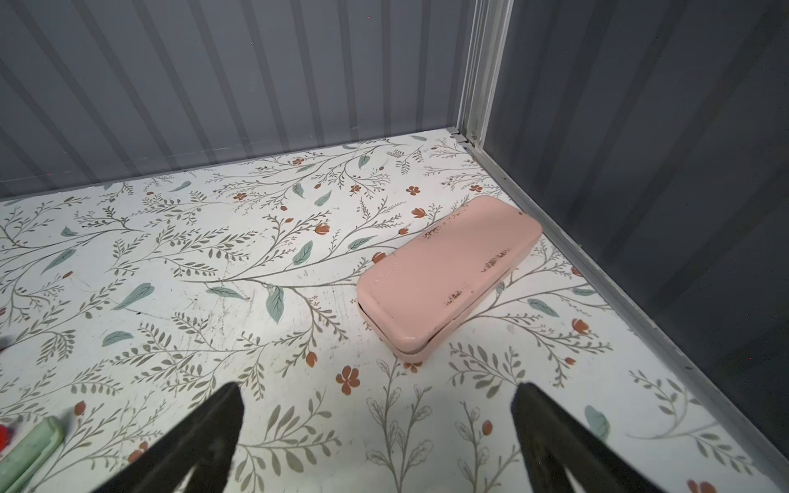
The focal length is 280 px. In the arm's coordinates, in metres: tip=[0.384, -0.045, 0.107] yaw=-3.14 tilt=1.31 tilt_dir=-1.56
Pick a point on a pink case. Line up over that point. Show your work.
Pink case: pixel (420, 291)
Going straight down, the gripper lands at: (387, 468)
Offset right in the picture ≈ 0.024 m
Offset up in the picture ≈ 0.089 m
Picture right, in the arm's axes = (cos(yaw), sin(yaw)) = (cos(-3.14), sin(-3.14)) = (-1.000, -0.002)
Picture up, in the arm's axes = (-sin(yaw), cos(yaw)) = (0.002, -1.000)
Move = offset right · picture right + offset up · picture up = 0.024 · (-1.000, -0.002) + 0.089 · (0.002, -1.000) = (-0.024, -0.089) m
New position = tip + move = (0.384, -0.045) + (-0.024, -0.089) = (0.360, -0.134) m
Length of the move = √((-0.024)² + (-0.089)²) = 0.092 m
Already lined up (within 0.02 m)? 0.092 ≥ 0.02, so no
